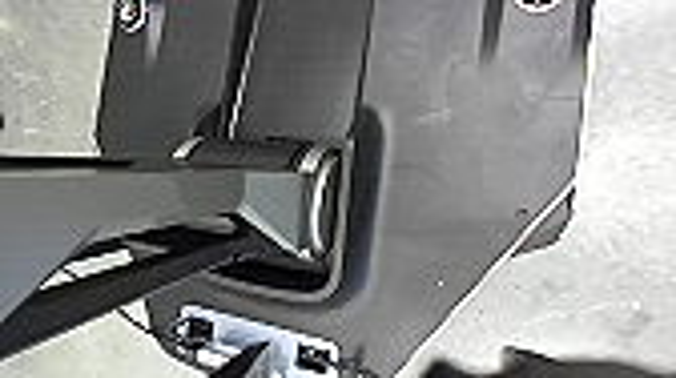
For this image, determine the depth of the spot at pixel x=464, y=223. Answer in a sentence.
The spot at pixel x=464, y=223 is at a depth of 14.6 inches.
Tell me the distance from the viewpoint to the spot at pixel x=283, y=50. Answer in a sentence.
Along the camera's viewing axis, the spot at pixel x=283, y=50 is 19.6 inches out.
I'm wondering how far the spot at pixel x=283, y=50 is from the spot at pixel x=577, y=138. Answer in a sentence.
The actual distance between the spot at pixel x=577, y=138 and the spot at pixel x=283, y=50 is close to 14.5 inches.
